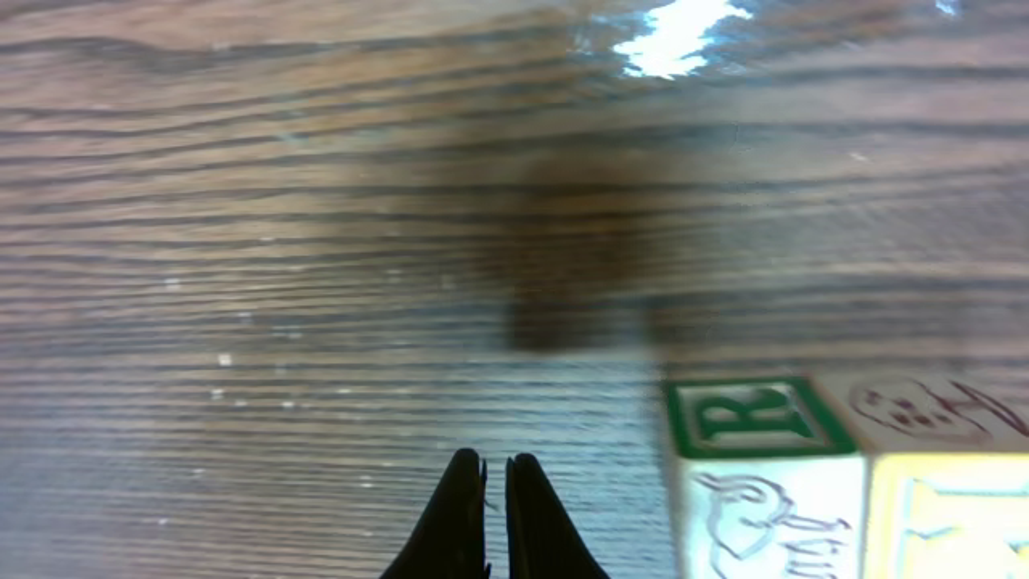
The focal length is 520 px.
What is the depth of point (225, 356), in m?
0.134
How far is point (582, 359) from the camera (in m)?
0.118
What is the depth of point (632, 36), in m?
0.098
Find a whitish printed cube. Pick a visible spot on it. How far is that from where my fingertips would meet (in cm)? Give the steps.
Where the fingertips would meet: pixel (508, 479), depth ≈ 9.5 cm
Whitish printed cube: pixel (769, 467), depth ≈ 8.6 cm
Ahead = object depth - fingertip depth = 8.6 - 9.5 = -0.9 cm
Right of the fingertips ≈ 4.3 cm
Down from the fingertips ≈ -0.5 cm
Distance = √(ahead² + right² + down²) = √((-0.9)² + 4.3² + (-0.5)²) = 4.4 cm
